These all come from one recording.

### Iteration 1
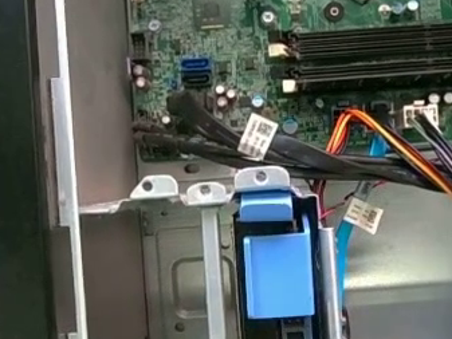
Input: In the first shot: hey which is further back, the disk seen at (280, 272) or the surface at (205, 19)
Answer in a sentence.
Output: The farther one is the surface at (205, 19).

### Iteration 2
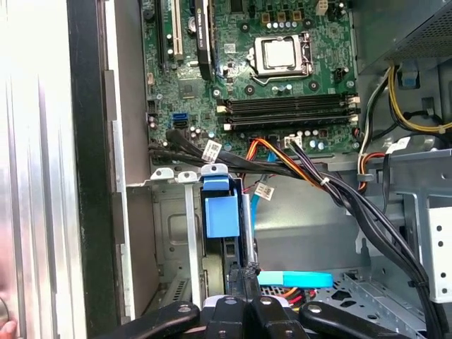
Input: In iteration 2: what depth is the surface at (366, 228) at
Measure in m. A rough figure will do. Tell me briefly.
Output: Around 0.23m.
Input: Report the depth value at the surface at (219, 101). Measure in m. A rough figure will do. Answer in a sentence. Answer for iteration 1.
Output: I'd say 0.30m.
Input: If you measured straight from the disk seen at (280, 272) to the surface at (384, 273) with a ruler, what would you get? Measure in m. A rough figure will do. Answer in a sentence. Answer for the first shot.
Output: I'd say 0.17m.
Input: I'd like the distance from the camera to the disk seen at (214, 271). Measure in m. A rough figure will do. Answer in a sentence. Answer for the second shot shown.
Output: That's 0.19m.
